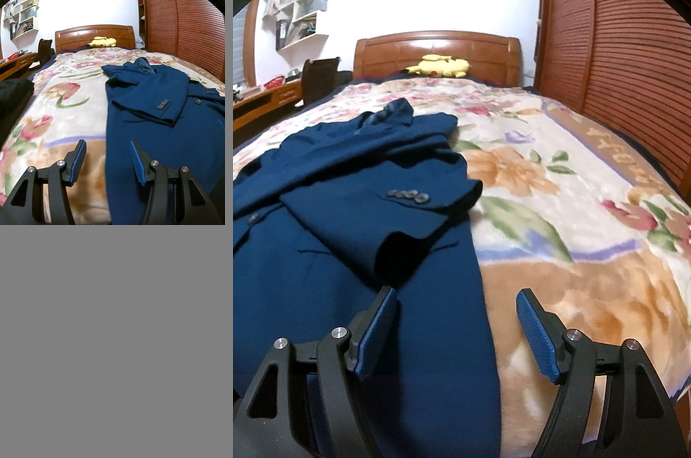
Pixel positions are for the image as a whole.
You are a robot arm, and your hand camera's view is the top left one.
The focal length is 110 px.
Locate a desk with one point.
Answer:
[5,69]

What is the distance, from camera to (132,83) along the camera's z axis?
12.33 inches

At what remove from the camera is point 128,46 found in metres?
1.71

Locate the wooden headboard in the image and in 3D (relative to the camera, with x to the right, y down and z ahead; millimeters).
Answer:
(95, 34), at (-289, -1360, 1484)

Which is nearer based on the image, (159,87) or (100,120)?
(100,120)

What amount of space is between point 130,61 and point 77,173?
77.5cm

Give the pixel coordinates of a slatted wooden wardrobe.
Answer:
(187,31)

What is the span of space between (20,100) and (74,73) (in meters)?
0.33

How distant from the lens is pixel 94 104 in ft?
0.85

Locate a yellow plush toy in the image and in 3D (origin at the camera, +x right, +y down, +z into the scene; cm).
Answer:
[103,42], at (-12.7, -111.3, 141.6)

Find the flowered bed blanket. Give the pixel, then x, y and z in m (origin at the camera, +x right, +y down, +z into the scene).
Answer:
[68, 97], at (-0.131, -0.046, 0.296)

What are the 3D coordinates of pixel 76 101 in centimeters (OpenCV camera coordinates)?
(-9.6, -3.0, 27.5)

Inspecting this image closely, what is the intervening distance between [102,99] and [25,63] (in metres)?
1.66

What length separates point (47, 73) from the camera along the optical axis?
60.1 centimetres

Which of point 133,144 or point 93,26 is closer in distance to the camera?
point 133,144

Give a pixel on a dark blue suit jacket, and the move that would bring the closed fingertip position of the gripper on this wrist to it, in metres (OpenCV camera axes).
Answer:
(170, 121), offset (0.106, -0.023, 0.037)

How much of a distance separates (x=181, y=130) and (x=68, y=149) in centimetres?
18.3

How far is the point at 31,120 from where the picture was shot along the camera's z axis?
20.0 cm

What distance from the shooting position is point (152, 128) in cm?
16.4

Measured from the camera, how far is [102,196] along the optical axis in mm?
88

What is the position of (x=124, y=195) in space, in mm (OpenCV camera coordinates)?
(14, 85, 84)

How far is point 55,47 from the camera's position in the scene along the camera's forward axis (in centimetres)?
140.0

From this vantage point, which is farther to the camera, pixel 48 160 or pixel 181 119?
pixel 181 119
